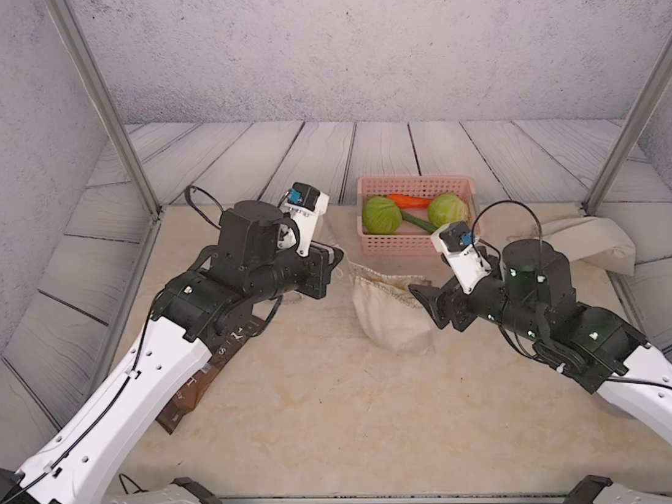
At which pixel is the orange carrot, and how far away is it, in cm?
(403, 201), 122.0 cm
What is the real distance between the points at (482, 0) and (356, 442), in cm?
86.2
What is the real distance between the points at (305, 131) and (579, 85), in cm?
61.7
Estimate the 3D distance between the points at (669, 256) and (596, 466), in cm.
47.1
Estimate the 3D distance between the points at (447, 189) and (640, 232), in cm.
45.9
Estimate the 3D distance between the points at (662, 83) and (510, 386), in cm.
70.7
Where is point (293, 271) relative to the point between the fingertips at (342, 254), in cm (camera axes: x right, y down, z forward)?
-6.2, 1.9, -10.8
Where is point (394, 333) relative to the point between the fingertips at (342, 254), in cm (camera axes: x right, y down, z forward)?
9.1, 14.3, 12.0
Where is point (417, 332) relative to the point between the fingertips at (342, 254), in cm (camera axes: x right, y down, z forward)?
13.1, 14.1, 11.7
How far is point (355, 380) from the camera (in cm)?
92.8
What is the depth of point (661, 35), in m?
0.929
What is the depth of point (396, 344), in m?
0.842
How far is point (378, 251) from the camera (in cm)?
110.0
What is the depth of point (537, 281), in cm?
51.2
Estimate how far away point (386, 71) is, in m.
0.990
